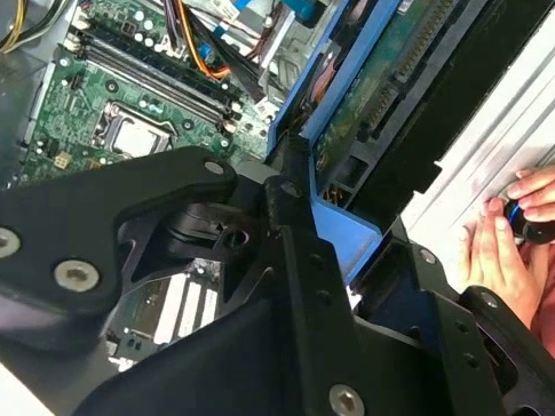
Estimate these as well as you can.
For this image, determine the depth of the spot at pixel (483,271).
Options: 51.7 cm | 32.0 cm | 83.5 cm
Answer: 51.7 cm
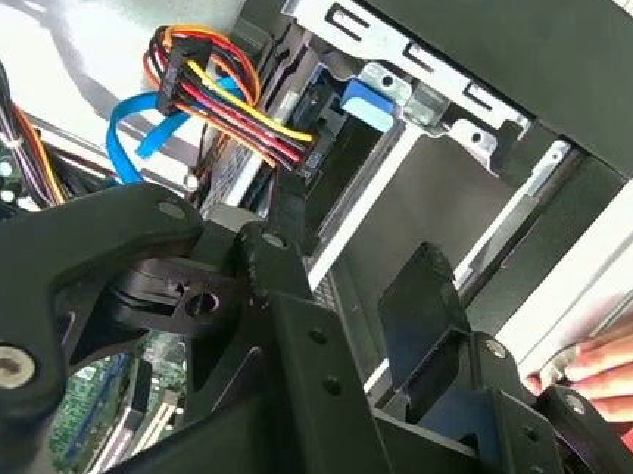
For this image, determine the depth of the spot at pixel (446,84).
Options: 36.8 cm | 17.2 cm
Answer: 17.2 cm
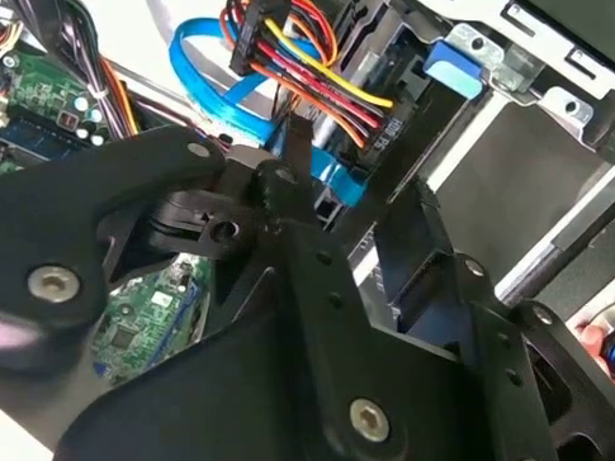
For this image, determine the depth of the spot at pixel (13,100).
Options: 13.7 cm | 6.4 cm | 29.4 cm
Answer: 29.4 cm
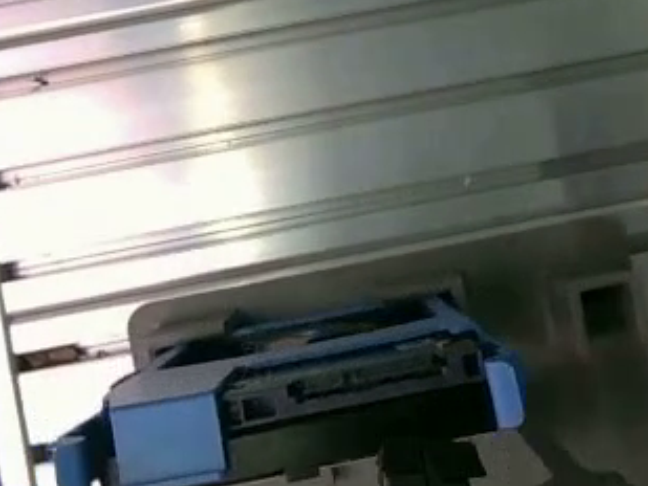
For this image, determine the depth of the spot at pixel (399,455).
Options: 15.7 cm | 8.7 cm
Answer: 15.7 cm
